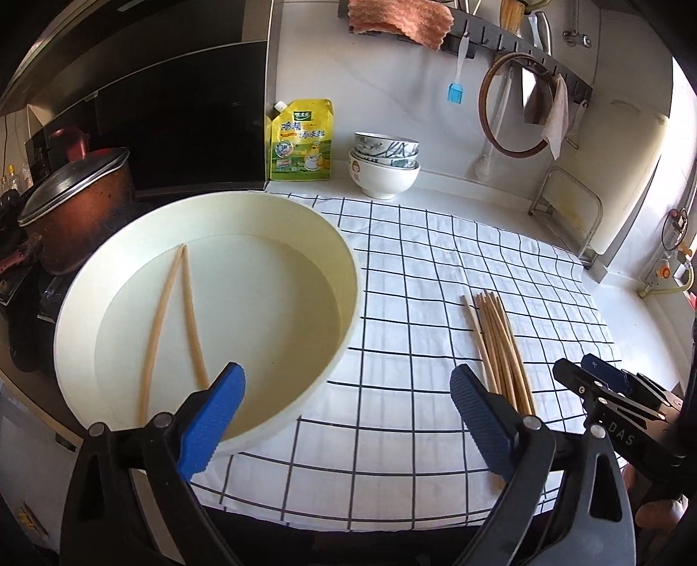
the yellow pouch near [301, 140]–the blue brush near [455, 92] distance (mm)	318
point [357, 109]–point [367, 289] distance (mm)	388
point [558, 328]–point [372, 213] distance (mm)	343
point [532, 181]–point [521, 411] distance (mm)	597
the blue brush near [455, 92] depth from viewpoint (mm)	359
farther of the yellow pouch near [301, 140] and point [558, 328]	yellow pouch near [301, 140]
